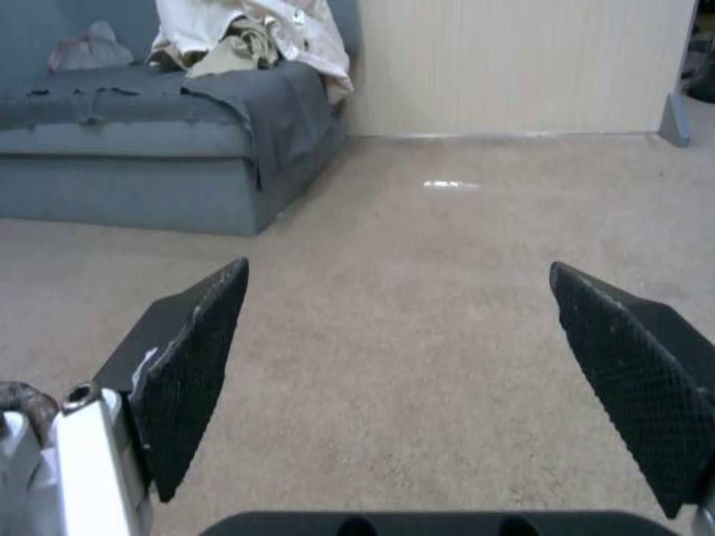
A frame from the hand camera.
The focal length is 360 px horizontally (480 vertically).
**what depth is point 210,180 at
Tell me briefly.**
The range from the camera to point 210,180 is 898 millimeters.

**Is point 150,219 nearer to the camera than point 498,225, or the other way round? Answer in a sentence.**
Between point 498,225 and point 150,219, the one closer to the camera is point 498,225.

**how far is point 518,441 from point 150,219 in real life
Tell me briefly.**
The distance of point 150,219 from point 518,441 is about 988 millimeters.

